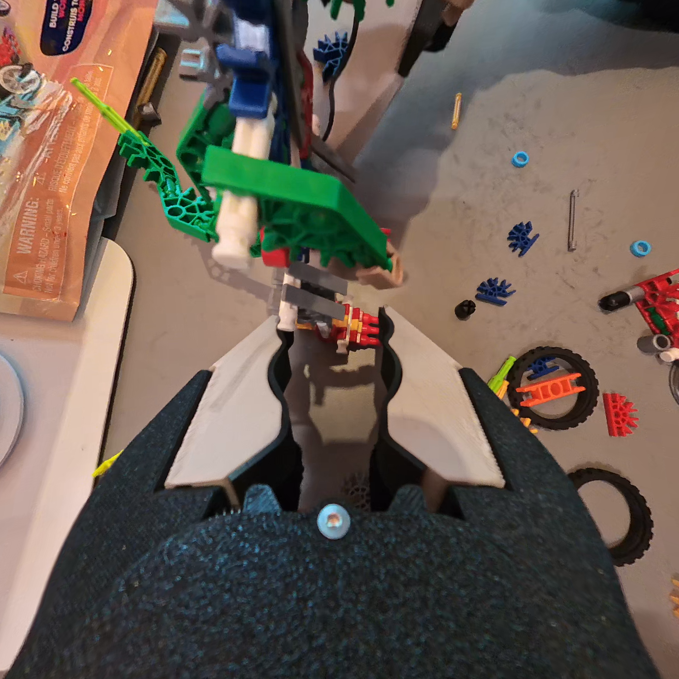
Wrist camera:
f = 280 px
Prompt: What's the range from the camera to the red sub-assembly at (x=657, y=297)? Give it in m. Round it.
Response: Estimated at 0.16 m.

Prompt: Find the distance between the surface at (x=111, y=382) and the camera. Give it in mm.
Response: Close to 161 mm.

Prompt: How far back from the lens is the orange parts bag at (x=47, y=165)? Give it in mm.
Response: The depth is 166 mm.

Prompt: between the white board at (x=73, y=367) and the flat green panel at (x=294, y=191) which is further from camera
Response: That's the white board.

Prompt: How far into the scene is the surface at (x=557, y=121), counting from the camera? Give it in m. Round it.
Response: The depth is 0.19 m.

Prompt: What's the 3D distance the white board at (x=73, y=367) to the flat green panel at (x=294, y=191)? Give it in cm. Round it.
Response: They're about 19 cm apart.

